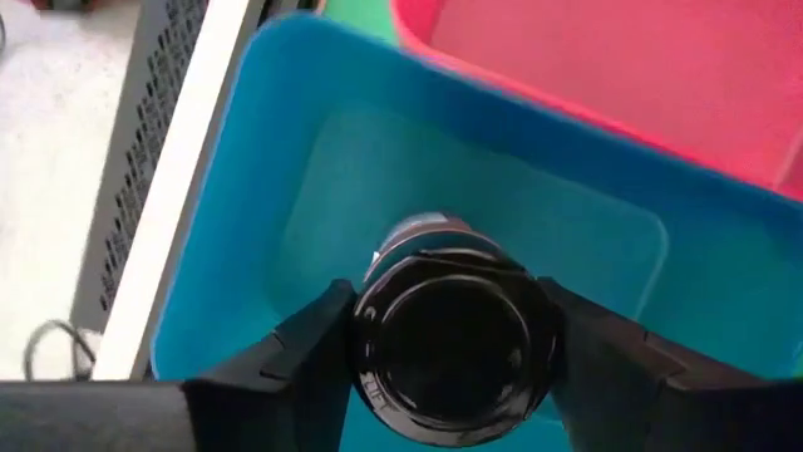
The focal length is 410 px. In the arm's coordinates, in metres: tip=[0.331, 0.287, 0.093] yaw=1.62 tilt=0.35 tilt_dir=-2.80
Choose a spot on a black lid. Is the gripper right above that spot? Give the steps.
Black lid: at (447, 342)
Going straight down, the gripper lands at: (442, 301)
Gap right in the picture: about 0.002 m
Gap up in the picture: about -0.001 m
Picture right, in the arm's axes = (cos(yaw), sin(yaw)) = (cos(1.62), sin(1.62)) = (-0.049, 0.999)
Picture up, in the arm's axes = (-sin(yaw), cos(yaw)) = (-0.999, -0.049)
Move = gap right * picture right + gap up * picture up = 0.002 * (-0.049, 0.999) + (-0.001) * (-0.999, -0.049) = (0.001, 0.002) m
New position = tip + move = (0.331, 0.287) + (0.001, 0.002) = (0.332, 0.289) m
Length of the move = sqrt(0.001^2 + 0.002^2) = 0.002 m
Lined up (within 0.02 m)? 0.002 < 0.02, so yes
